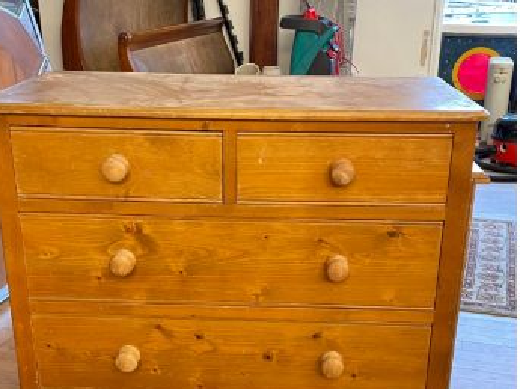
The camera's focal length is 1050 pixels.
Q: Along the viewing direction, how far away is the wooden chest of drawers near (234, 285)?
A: around 6.8 ft
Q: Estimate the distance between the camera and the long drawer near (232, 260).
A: around 6.8 ft
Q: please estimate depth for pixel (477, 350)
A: around 9.7 ft
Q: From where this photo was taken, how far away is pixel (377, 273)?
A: around 6.7 ft
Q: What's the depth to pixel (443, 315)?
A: around 6.8 ft
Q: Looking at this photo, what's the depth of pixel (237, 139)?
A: around 6.5 ft
